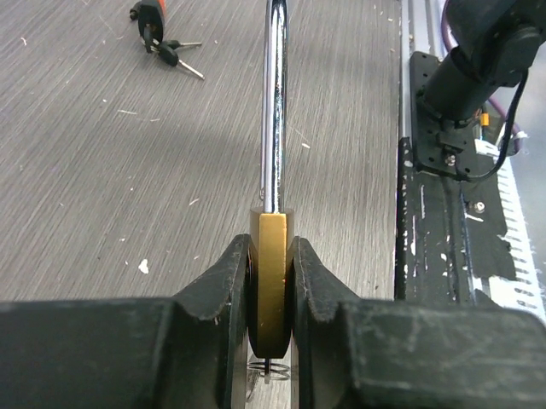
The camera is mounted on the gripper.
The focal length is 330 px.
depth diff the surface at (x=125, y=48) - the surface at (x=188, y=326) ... 308 mm
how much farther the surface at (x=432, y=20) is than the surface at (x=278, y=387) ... 294 mm
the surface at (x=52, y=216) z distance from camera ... 246 mm
